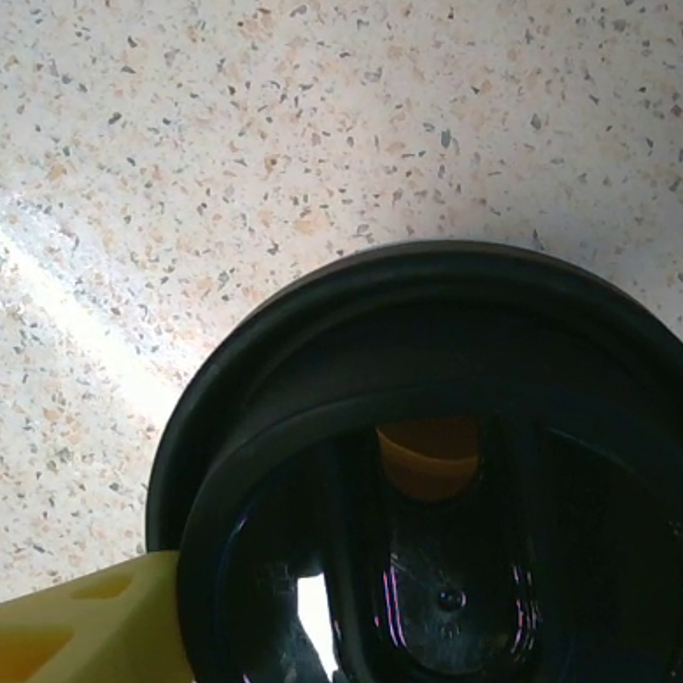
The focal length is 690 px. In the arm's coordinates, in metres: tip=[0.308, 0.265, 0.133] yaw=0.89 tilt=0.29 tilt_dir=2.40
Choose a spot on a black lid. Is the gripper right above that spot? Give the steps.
Black lid: at (531, 599)
Spot straight below the gripper: (452, 589)
Gap right in the image ≈ 0.010 m
Gap up in the image ≈ 0.003 m
Image right, in the arm's axes = (cos(yaw), sin(yaw)) = (cos(0.89), sin(0.89)) = (0.629, 0.777)
Image up, in the arm's axes = (-sin(yaw), cos(yaw)) = (-0.777, 0.629)
Move = gap right × image right + gap up × image up = 0.010 × (0.629, 0.777) + 0.003 × (-0.777, 0.629) = (0.004, 0.010) m
Target = tip + move = (0.308, 0.265) + (0.004, 0.010) = (0.312, 0.275) m
Distance to move = √(0.004² + 0.010²) = 0.011 m
Lined up (within 0.02 m)? 0.011 < 0.02, so yes
